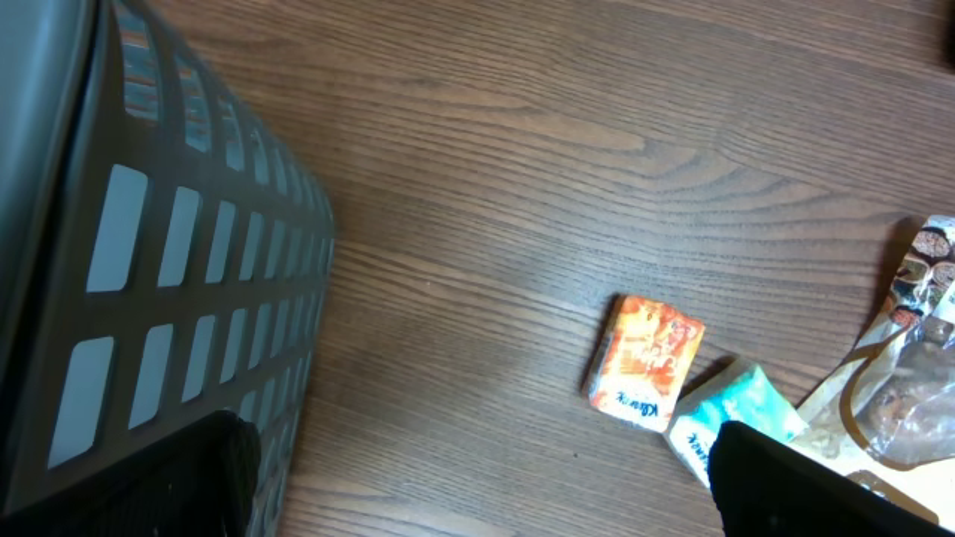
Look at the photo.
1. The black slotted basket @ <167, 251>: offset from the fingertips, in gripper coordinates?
Left 7.8 cm / up 2.3 cm / forward 4.0 cm
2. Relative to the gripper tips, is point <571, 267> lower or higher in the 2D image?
Higher
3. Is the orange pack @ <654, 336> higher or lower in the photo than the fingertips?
Higher
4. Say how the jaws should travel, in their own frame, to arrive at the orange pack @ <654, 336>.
Right 11.0 cm / down 10.0 cm / forward 18.6 cm
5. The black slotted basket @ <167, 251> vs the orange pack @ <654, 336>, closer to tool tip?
The black slotted basket
